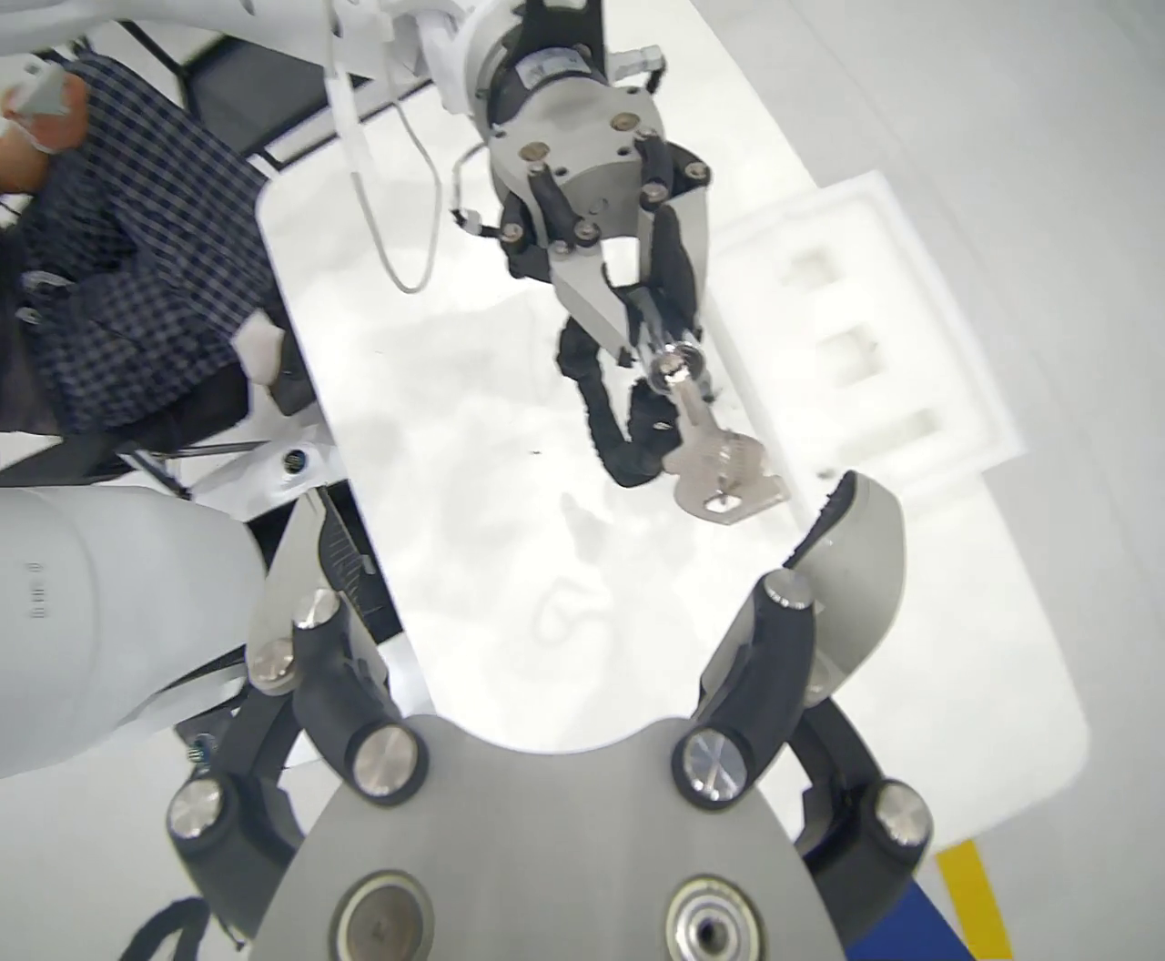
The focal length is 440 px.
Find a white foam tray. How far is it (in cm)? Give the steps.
Location: (910, 300)
Edges: (789, 196), (924, 498)
Apparent span = sqrt((924 - 789)**2 + (498 - 196)**2) = 331 px
True span ~ 31.7 cm
Depth = focal length * true span / apparent span = 440 * 31.7 / 331 = 42.1 cm
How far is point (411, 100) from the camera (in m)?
0.513
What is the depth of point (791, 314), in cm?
41.4
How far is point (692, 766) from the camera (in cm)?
5.5
